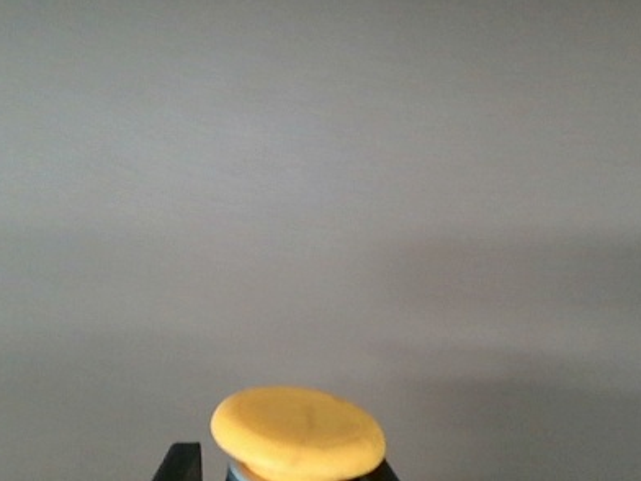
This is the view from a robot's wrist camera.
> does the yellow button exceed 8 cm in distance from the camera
yes
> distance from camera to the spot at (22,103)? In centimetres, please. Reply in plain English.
Estimated at 29.7 cm.
